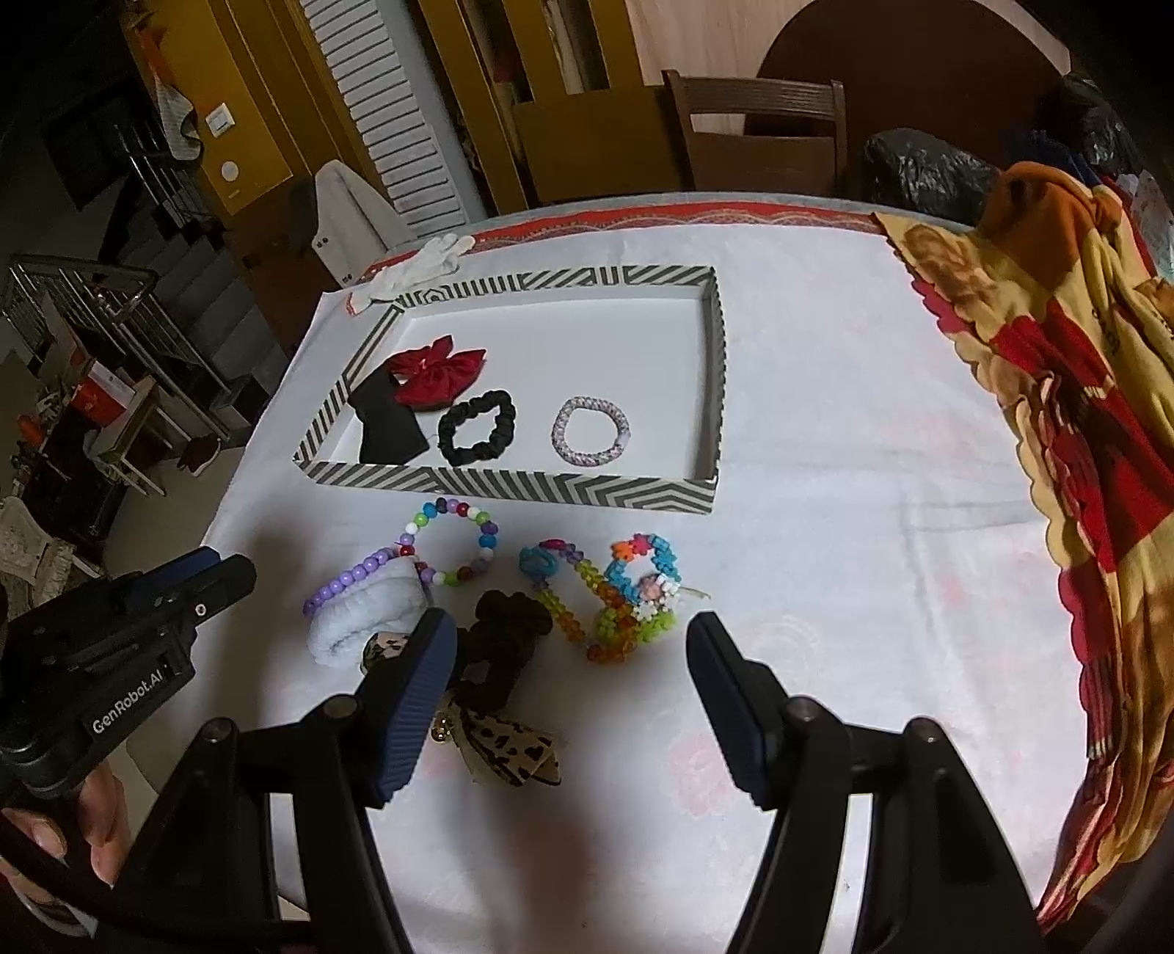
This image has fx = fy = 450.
> Suppose a haze effect is added that grows stronger toward the top of the picture; which of the brown scrunchie at (x=503, y=637) or the red bow looks hazier?
The red bow
> Does a leftward nudge carry the white cloth at (x=360, y=227) toward the centre or away from the centre of the image?
Away from the centre
